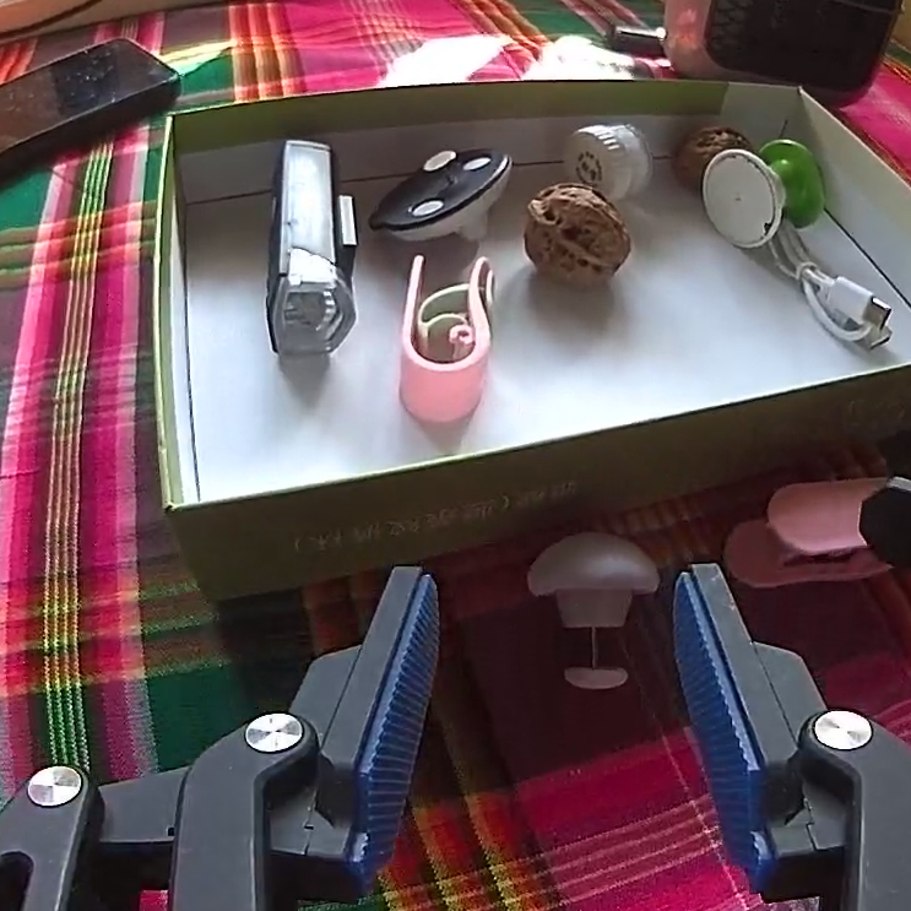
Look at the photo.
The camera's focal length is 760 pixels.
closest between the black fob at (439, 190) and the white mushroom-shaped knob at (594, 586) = white mushroom-shaped knob
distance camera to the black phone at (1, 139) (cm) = 22.2
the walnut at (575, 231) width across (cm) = 3.2
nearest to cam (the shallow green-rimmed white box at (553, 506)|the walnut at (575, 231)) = shallow green-rimmed white box
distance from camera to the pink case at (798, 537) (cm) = 15.3
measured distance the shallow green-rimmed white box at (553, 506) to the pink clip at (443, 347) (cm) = 5.4
